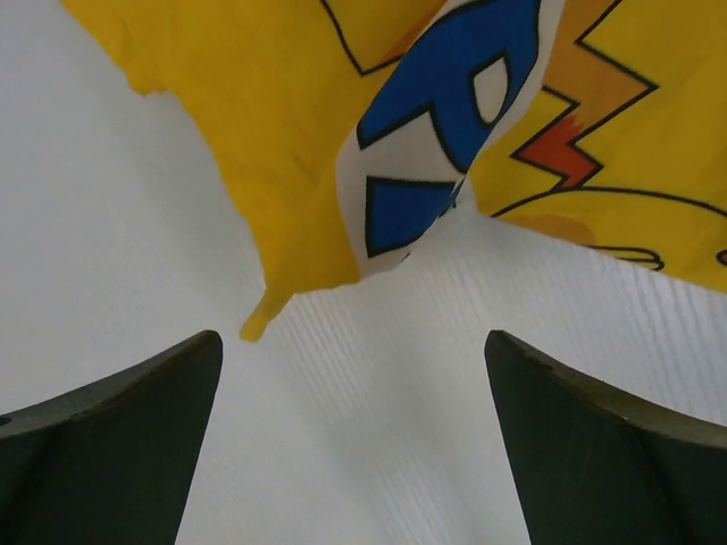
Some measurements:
**Question:** Sideways, where's the cloth at column 347, row 114 compared to the fingertips?
**Answer:** 2mm to the left

**Question:** How far in front of the tool tip does the cloth at column 347, row 114 sit along the tool axis, ignoring sideways offset?
**Answer:** about 73mm

